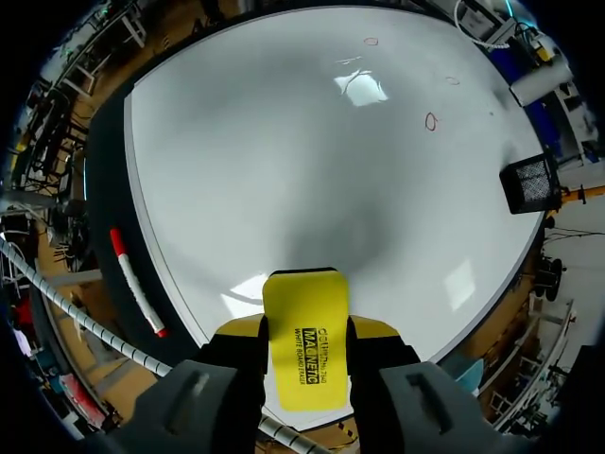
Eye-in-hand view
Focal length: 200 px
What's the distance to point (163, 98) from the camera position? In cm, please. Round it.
That's 17 cm.

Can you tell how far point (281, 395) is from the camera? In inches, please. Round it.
Maybe 3 in.

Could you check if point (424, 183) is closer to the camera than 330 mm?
yes

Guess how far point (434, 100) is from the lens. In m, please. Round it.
Looks like 0.19 m.

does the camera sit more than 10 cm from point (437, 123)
yes

